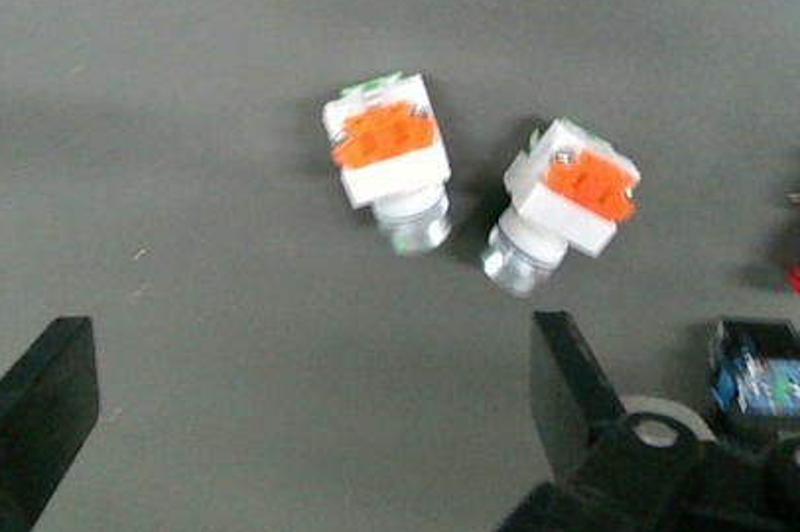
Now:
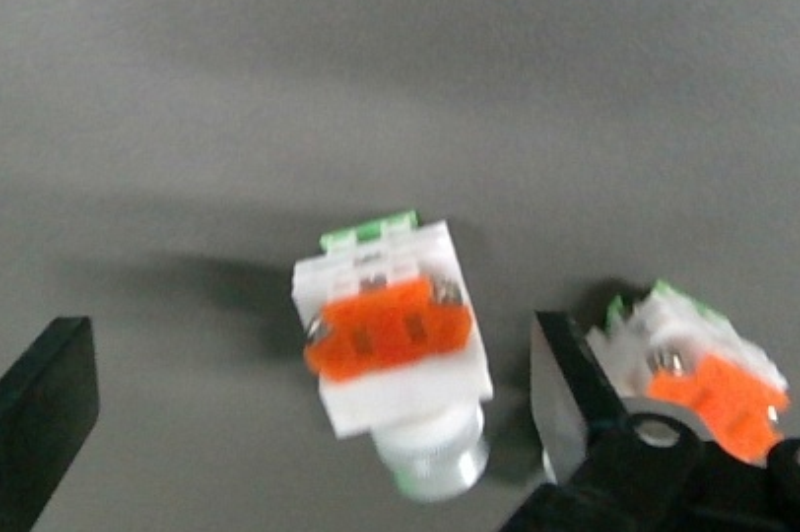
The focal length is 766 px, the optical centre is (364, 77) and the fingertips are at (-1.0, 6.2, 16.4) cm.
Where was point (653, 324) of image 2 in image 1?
[553, 138]
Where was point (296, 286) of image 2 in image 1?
[325, 115]
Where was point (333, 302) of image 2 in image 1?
[348, 120]
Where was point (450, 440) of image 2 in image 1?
[424, 211]
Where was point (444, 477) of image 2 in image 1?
[420, 236]
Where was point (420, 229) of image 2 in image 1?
[404, 79]
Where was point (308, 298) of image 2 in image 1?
[332, 120]
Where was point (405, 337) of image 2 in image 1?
[394, 139]
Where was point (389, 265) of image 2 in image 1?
[384, 98]
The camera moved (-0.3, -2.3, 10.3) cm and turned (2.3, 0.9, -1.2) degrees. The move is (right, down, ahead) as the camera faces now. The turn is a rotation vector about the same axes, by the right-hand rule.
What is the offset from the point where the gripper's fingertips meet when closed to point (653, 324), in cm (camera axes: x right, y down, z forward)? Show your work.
Same point in image 1: (553, 138)
Lens distortion: small
With the camera's turn undone = (553, 138) rotated by (-2.3, -0.9, 1.2) degrees = (539, 173)
Disparity in y = 173 - 324 = -151 px
Pixels from centre = 173 - 77 = 96 px
Depth = (focal length × move down - pixels from centre × move ahead) / disparity = (766 × (-2.3) - 96 × 10.3) / (-151) = (-1761.8 - 988.8) / (-151) = -2750.6 / (-151) = 18.2 cm
Right of the camera = (x - centre x) × depth / focal length = (653 - 364) × 18.2 / 766 = 6.9 cm
Down from the camera = (y - centre y) × depth / focal length = (324 - 77) × 18.2 / 766 = 5.9 cm
Offset = (right, down, depth) - fingertips = (6.9, 5.9, 18.2) - (-1.0, 6.2, 16.4) = (7.9, -0.3, 1.8) cm
Between the fingers? no
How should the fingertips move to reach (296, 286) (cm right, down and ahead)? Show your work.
Same point in image 1: (325, 115)
Lens distortion: small
With the camera's turn undone = (325, 115) rotated by (-2.3, -0.9, 1.2) degrees = (312, 145)
Disparity in y = 145 - 286 = -141 px
Pixels from centre = 145 - 77 = 68 px
Depth = (focal length × move down - pixels from centre × move ahead) / disparity = (766 × (-2.3) - 68 × 10.3) / (-141) = (-1761.8 - 700.4) / (-141) = -2462.2 / (-141) = 17.5 cm
Right of the camera = (x - centre x) × depth / focal length = (296 - 364) × 17.5 / 766 = -1.6 cm
Down from the camera = (y - centre y) × depth / focal length = (286 - 77) × 17.5 / 766 = 4.8 cm
Offset = (right, down, depth) - fingertips = (-1.6, 4.8, 17.5) - (-1.0, 6.2, 16.4) = (-0.6, -1.4, 1.1) cm
Between the fingers? maybe
